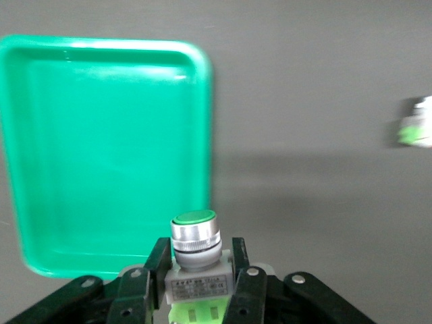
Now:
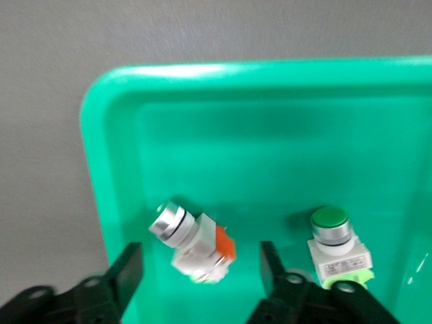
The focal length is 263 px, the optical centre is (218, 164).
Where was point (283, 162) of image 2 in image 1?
[108, 97]
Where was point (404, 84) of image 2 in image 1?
[149, 51]
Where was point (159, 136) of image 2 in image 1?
[39, 78]
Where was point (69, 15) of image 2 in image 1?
out of view
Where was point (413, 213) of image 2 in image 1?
[186, 132]
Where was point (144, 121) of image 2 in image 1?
[30, 69]
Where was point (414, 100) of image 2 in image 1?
[171, 64]
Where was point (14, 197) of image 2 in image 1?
out of view
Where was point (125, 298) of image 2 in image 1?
on the gripper
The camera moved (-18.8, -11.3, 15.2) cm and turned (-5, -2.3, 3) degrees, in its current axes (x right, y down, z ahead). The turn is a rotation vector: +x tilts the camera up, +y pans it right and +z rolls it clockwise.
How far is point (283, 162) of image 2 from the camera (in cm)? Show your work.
Same point in image 1: (108, 97)
Lens distortion: small
Without the rotation = (108, 97) rotated by (5, 2.3, -3) degrees = (114, 79)
Parallax in x = 114 - 283 = -169 px
Pixels from centre = 114 - 218 = -104 px
Depth = (focal length * move right - pixels from centre * move ahead) / parallax = (263 * (-18.8) - (-104) * 15.2) / (-169) = (-4944.4 - (-1580.8)) / (-169) = -3363.6 / (-169) = 19.9 cm
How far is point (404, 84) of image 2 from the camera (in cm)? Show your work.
Same point in image 1: (149, 51)
Lens distortion: small
Without the rotation = (149, 51) rotated by (5, 2.3, -3) degrees = (151, 28)
Parallax in x = 151 - 404 = -253 px
Pixels from centre = 151 - 218 = -67 px
Depth = (focal length * move right - pixels from centre * move ahead) / parallax = (263 * (-18.8) - (-67) * 15.2) / (-253) = (-4944.4 - (-1018.4)) / (-253) = -3926 / (-253) = 15.5 cm
